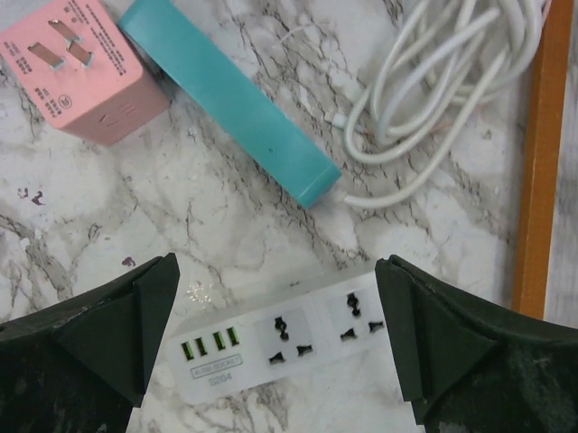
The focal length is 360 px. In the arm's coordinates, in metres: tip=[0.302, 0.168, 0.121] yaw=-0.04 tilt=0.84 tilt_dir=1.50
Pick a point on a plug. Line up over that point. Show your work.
Plug: at (77, 67)
Spot straight below the gripper: (279, 242)
Gap right in the picture: about -0.107 m
Gap up in the picture: about 0.103 m
Picture right, in the arm's axes = (cos(yaw), sin(yaw)) = (cos(-0.04), sin(-0.04)) = (0.999, -0.040)
Picture up, in the arm's axes = (-sin(yaw), cos(yaw)) = (0.040, 0.999)
Move = gap right * picture right + gap up * picture up = -0.107 * (0.999, -0.040) + 0.103 * (0.040, 0.999) = (-0.103, 0.107) m
Target = tip + move = (0.302, 0.168) + (-0.103, 0.107) = (0.199, 0.275) m
Length of the move = sqrt((-0.103)^2 + 0.107^2) = 0.149 m
Lined up already (within 0.02 m)? 0.149 >= 0.02, so no
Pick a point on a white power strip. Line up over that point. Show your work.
White power strip: at (326, 319)
Spot straight below the gripper: (279, 242)
Gap right in the picture: about 0.030 m
Gap up in the picture: about -0.048 m
Picture right, in the arm's axes = (cos(yaw), sin(yaw)) = (cos(-0.04), sin(-0.04)) = (0.999, -0.040)
Picture up, in the arm's axes = (-sin(yaw), cos(yaw)) = (0.040, 0.999)
Move = gap right * picture right + gap up * picture up = 0.030 * (0.999, -0.040) + (-0.048) * (0.040, 0.999) = (0.028, -0.049) m
Target = tip + move = (0.302, 0.168) + (0.028, -0.049) = (0.330, 0.119) m
Length of the move = sqrt(0.028^2 + (-0.049)^2) = 0.056 m
Lined up already (within 0.02 m)? 0.056 >= 0.02, so no
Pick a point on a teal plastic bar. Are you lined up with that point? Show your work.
Teal plastic bar: at (153, 23)
Spot straight below the gripper: (279, 242)
Gap right in the picture: about -0.068 m
Gap up in the picture: about 0.131 m
Picture right, in the arm's axes = (cos(yaw), sin(yaw)) = (cos(-0.04), sin(-0.04)) = (0.999, -0.040)
Picture up, in the arm's axes = (-sin(yaw), cos(yaw)) = (0.040, 0.999)
Move = gap right * picture right + gap up * picture up = -0.068 * (0.999, -0.040) + 0.131 * (0.040, 0.999) = (-0.063, 0.134) m
Target = tip + move = (0.302, 0.168) + (-0.063, 0.134) = (0.239, 0.302) m
Length of the move = sqrt((-0.063)^2 + 0.134^2) = 0.148 m
Lined up (within 0.02 m)? 0.148 >= 0.02, so no
